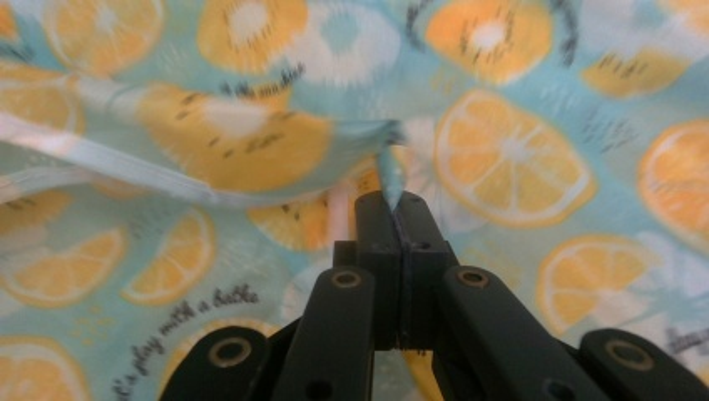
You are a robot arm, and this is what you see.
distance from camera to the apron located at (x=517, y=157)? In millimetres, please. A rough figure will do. Roughly 132 millimetres.
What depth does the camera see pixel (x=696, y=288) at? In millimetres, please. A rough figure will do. Roughly 115 millimetres.
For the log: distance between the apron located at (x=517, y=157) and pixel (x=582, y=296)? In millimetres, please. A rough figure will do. Roughly 51 millimetres.
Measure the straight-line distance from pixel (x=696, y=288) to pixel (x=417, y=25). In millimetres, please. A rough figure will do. Roughly 137 millimetres.
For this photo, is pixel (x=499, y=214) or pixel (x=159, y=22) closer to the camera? Pixel (x=499, y=214).
